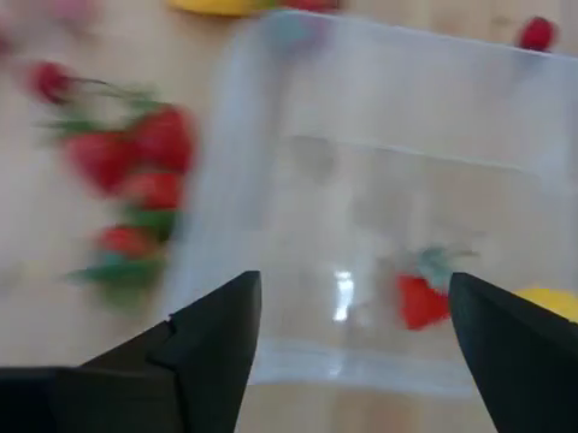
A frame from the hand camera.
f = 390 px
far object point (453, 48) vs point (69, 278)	Point (453, 48).
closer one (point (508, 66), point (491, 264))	Point (491, 264).
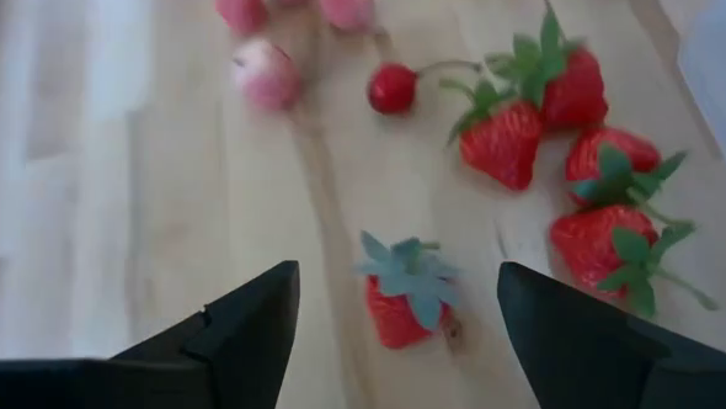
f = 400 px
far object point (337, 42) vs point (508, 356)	Point (337, 42).
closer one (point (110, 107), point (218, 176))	Point (218, 176).
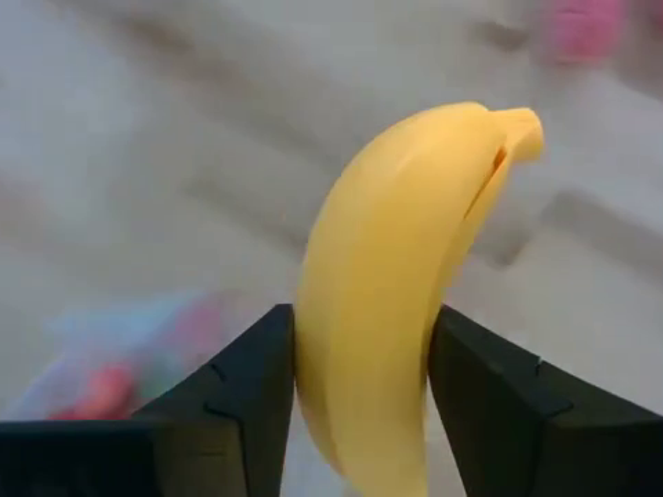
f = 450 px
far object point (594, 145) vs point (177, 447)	Point (594, 145).
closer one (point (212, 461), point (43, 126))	Point (212, 461).
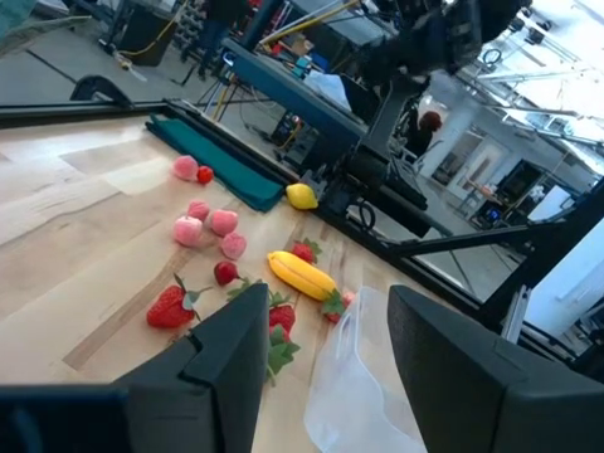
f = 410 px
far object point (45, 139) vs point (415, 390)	Point (45, 139).
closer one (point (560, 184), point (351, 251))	Point (351, 251).
